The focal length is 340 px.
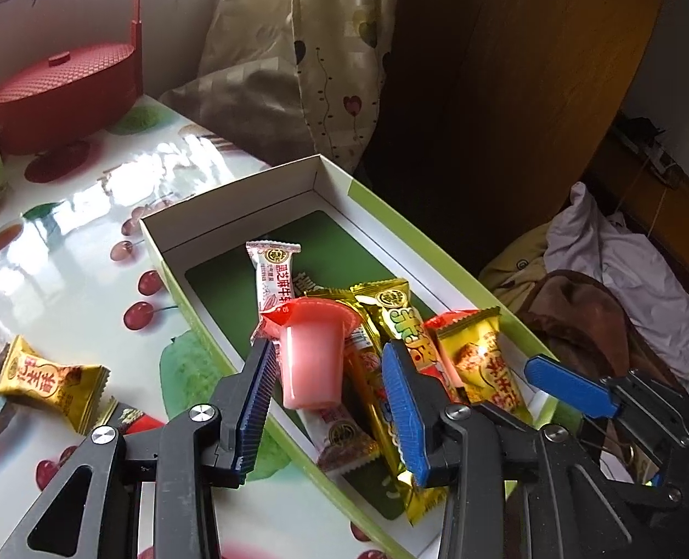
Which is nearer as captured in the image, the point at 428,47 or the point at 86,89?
the point at 86,89

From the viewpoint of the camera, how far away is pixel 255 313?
7.62 inches

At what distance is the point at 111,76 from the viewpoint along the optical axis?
0.860 ft

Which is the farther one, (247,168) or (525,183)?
(525,183)

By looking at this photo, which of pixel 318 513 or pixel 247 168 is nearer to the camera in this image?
pixel 318 513

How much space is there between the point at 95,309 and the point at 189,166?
159mm

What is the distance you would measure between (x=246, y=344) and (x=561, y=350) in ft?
1.978

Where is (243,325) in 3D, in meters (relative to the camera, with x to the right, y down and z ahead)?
(-0.058, 0.027, 0.187)

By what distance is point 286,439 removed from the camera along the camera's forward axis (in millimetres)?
123

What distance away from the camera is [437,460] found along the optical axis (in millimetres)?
70

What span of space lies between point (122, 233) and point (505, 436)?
0.836 ft

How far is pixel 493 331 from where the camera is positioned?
16.3 cm

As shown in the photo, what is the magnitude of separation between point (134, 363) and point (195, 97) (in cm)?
54.2

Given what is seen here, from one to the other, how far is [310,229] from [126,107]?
1.018ft

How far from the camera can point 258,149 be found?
552 mm

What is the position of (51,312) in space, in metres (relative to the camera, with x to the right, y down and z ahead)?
(-0.186, 0.024, 0.154)

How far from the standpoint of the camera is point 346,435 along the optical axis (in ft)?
0.477

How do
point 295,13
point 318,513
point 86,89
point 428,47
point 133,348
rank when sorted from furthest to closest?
point 428,47 → point 295,13 → point 86,89 → point 133,348 → point 318,513

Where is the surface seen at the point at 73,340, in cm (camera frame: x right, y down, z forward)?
(-16.0, 3.9, 15.0)

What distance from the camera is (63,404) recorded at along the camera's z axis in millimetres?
112

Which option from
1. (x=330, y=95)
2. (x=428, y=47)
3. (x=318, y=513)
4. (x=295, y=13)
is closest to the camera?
(x=318, y=513)

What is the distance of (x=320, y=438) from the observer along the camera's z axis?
142mm

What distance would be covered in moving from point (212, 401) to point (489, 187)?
35.39 inches
